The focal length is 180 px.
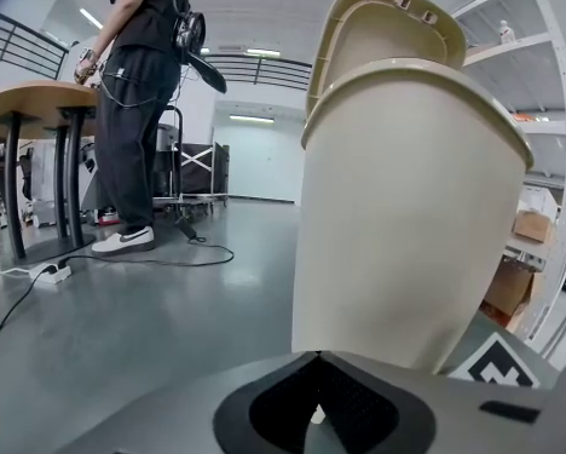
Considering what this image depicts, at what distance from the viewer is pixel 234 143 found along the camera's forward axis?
15.762 ft

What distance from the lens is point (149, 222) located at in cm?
81.8

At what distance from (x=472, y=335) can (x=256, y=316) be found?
59.3 centimetres

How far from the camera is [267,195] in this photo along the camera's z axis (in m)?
5.151

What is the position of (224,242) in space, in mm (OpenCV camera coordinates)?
(-317, 79, 988)

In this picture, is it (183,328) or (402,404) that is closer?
(402,404)

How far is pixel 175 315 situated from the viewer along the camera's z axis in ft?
1.262

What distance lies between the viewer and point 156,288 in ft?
1.610

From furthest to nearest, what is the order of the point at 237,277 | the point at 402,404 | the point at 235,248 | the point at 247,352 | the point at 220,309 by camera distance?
the point at 235,248 → the point at 237,277 → the point at 220,309 → the point at 247,352 → the point at 402,404

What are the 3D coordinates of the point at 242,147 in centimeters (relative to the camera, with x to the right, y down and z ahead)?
(-109.8, -212.4, 485.6)

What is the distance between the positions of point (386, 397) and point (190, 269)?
70.8 centimetres

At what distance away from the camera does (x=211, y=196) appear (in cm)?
210.9

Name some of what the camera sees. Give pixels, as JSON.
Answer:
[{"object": "lid", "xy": [392, 21]}, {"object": "table", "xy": [35, 99]}, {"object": "person", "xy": [144, 82]}]

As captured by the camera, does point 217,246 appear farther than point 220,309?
Yes

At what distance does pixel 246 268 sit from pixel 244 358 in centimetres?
42.0

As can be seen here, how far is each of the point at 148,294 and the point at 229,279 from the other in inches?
9.82

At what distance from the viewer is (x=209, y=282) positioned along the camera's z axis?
0.556 m

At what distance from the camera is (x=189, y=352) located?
0.927 ft
